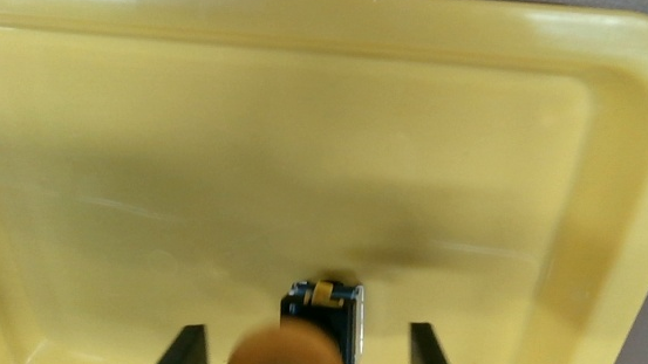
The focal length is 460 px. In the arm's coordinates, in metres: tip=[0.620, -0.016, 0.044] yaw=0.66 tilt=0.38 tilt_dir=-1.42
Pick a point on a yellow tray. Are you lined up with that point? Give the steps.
Yellow tray: at (616, 186)
Spot straight below the gripper: (310, 332)
Gap right in the image ≈ 0.100 m
Gap up in the image ≈ 0.057 m
Image right, in the arm's axes = (cos(yaw), sin(yaw)) = (cos(0.66), sin(0.66)) = (0.790, 0.613)
Image up, in the arm's axes = (-sin(yaw), cos(yaw)) = (-0.613, 0.790)
Move = gap right × image right + gap up × image up = 0.100 × (0.790, 0.613) + 0.057 × (-0.613, 0.790) = (0.044, 0.106) m
Goal = tip + move = (0.620, -0.016) + (0.044, 0.106) = (0.664, 0.090) m
Length of the move = √(0.044² + 0.106²) = 0.115 m
Lined up (within 0.02 m)? 0.115 ≥ 0.02, so no
